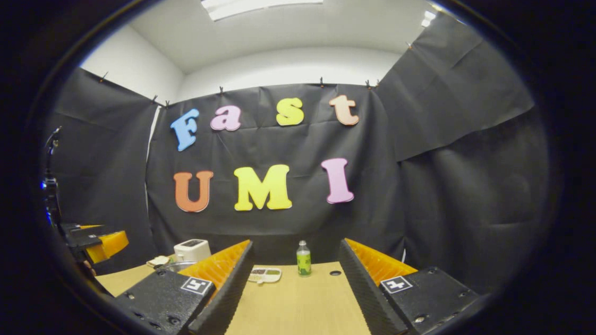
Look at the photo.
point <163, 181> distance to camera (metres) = 0.921
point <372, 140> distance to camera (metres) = 1.083
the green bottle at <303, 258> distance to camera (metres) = 0.642
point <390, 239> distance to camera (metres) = 0.890
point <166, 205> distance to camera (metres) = 0.873
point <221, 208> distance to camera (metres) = 0.976
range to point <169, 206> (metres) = 0.880
